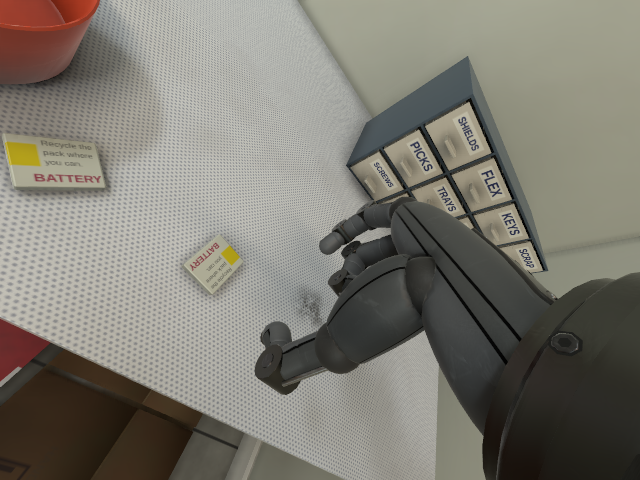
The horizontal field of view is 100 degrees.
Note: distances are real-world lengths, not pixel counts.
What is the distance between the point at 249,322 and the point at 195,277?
69 mm

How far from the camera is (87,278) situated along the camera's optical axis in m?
0.180

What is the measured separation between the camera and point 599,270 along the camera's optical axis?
616 mm

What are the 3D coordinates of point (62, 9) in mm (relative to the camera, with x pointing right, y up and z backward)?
(-198, 177, -204)

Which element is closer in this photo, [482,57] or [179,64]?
[179,64]

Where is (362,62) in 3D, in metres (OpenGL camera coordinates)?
(0.086, 0.359, -0.538)

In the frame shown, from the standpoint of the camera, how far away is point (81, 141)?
19.2 centimetres

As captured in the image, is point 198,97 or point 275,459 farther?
point 275,459

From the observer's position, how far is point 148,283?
20.5 cm

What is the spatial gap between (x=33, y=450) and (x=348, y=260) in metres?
0.938

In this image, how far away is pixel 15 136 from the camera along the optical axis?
6.61 inches

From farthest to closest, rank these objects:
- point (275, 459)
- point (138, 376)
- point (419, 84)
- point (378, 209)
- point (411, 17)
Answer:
point (275, 459) > point (419, 84) > point (411, 17) > point (138, 376) > point (378, 209)

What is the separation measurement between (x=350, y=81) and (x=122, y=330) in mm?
593

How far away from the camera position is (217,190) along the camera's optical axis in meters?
0.270

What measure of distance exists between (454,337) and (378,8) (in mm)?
601

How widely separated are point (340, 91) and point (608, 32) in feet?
1.375

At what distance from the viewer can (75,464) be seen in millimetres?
647

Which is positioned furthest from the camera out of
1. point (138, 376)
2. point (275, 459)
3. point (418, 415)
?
point (275, 459)

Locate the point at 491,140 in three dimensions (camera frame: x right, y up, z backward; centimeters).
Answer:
(23.6, 13.7, -36.6)

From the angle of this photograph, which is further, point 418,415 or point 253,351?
point 418,415

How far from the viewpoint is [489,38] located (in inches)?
17.89

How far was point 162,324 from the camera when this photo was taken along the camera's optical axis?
0.205m

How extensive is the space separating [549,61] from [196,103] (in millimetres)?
569
